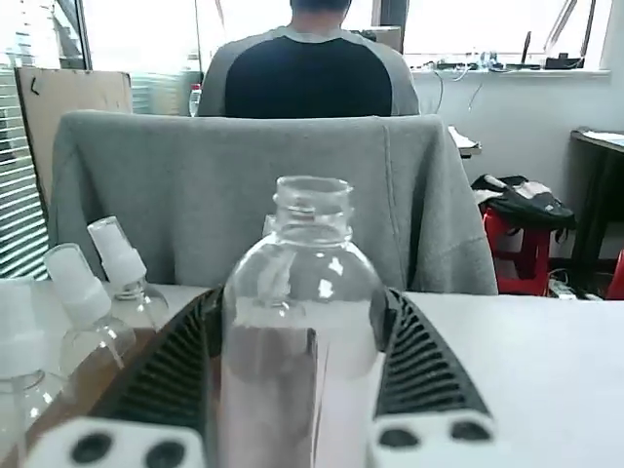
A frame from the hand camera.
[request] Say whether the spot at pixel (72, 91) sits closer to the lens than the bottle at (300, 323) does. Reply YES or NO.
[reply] NO
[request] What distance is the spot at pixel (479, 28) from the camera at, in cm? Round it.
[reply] approx. 200 cm
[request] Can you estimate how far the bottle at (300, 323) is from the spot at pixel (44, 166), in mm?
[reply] approx. 877 mm
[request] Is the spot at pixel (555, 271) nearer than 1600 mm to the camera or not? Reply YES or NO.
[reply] NO
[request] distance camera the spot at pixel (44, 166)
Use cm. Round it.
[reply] approx. 82 cm
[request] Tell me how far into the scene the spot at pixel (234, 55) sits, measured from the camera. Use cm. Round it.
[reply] approx. 91 cm
